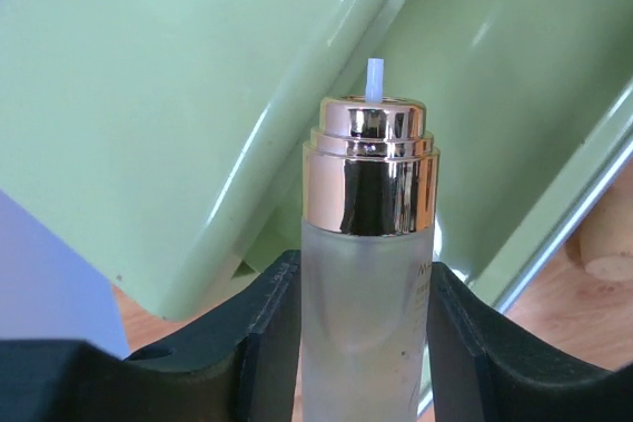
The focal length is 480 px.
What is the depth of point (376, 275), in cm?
11.9
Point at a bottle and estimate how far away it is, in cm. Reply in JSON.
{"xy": [369, 151], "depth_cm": 11.5}
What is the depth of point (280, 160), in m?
0.191
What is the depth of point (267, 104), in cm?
17.9
